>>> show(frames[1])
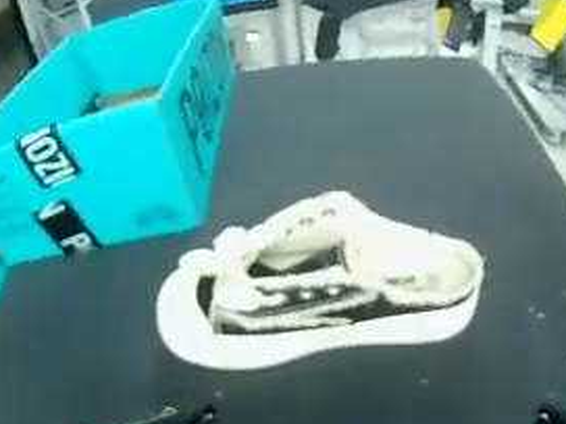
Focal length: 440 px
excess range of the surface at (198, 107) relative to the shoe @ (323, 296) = 21.9 cm
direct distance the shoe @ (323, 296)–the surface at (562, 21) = 24.7 cm
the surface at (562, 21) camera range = 23.0 cm
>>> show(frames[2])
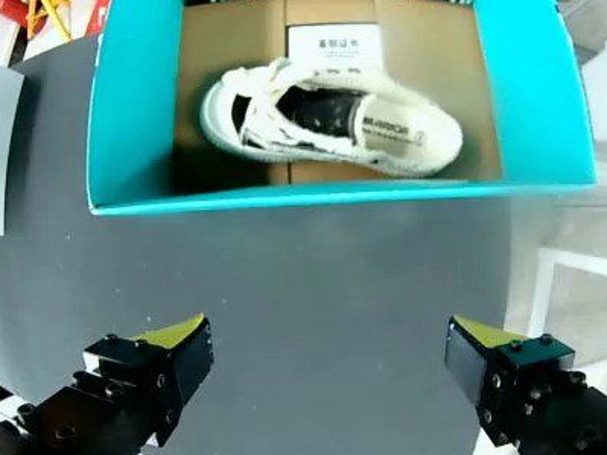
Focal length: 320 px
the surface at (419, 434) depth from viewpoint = 35.8 cm
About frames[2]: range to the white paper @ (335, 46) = 33.0 cm
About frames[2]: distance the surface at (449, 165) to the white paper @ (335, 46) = 19.0 cm
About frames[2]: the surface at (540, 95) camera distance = 22.0 cm
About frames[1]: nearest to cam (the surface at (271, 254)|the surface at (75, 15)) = the surface at (271, 254)
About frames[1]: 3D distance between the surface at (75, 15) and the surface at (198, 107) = 355.6 cm
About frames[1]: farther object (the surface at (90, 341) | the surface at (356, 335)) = the surface at (90, 341)
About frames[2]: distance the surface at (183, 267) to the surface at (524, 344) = 35.6 cm
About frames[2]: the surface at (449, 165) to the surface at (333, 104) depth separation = 5.1 cm
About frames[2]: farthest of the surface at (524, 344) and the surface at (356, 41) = the surface at (356, 41)
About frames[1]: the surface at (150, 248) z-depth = 46.4 cm
